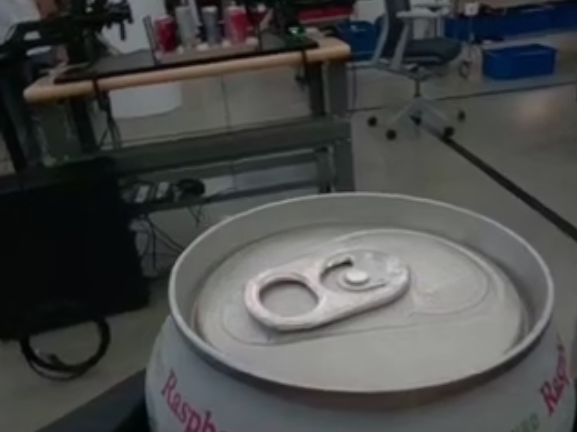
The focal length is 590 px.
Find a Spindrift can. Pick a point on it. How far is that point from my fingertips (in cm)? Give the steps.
Where the fingertips would meet: at (365, 402), depth ≈ 11.0 cm
Spindrift can: at (362, 394), depth ≈ 7.2 cm
Forward = object depth − fingertip depth = 7.2 − 11.0 = -3.8 cm
Right of the fingertips ≈ -0.4 cm
Down from the fingertips ≈ -0.7 cm
Total distance = √(forward² + right² + down²) = √((-3.8)² + (-0.4)² + (-0.7)²) = 3.9 cm
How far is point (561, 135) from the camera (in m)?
3.626
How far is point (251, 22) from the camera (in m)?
2.457
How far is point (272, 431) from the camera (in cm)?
7.5
